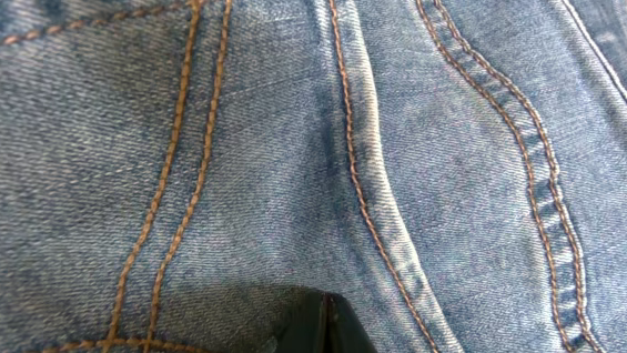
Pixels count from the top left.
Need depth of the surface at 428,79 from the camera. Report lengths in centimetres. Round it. 11 cm
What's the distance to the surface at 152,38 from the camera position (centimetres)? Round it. 9 cm
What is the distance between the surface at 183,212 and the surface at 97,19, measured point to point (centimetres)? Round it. 5 cm
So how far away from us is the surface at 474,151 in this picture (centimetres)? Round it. 11 cm
